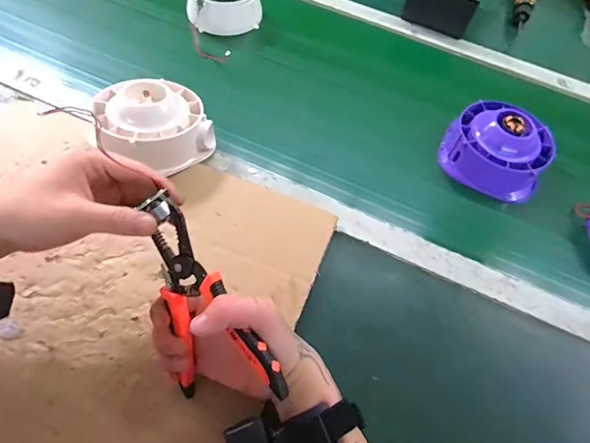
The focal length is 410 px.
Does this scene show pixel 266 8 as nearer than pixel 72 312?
No

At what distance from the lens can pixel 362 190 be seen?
1.844ft

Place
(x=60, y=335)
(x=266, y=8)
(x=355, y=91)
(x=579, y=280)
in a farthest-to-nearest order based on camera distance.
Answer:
(x=266, y=8) → (x=355, y=91) → (x=579, y=280) → (x=60, y=335)

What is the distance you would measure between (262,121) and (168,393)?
402mm

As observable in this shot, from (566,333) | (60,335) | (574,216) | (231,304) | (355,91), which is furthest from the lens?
(355,91)

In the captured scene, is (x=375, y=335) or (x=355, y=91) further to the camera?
(x=355, y=91)

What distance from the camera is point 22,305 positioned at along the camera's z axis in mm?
399

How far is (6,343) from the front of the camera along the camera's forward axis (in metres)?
0.378

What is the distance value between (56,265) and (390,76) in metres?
0.550

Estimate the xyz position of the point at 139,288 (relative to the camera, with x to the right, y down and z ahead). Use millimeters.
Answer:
(-160, 69, 418)

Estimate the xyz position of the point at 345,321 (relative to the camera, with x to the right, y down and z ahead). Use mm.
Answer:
(52, 105, 424)

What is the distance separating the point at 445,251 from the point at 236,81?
416 millimetres

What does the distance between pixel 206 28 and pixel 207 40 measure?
0.77 inches

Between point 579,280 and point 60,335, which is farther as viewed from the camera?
point 579,280

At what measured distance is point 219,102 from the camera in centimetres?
62.8

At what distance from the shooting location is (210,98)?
0.628 meters

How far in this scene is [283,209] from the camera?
0.486 meters

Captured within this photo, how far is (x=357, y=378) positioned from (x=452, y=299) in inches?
5.60

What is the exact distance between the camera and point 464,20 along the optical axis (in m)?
0.722

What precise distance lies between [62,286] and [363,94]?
1.634ft

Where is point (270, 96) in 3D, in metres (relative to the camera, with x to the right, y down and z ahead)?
(-0.039, -0.197, 0.642)

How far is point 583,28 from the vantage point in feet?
2.573

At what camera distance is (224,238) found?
0.460 meters
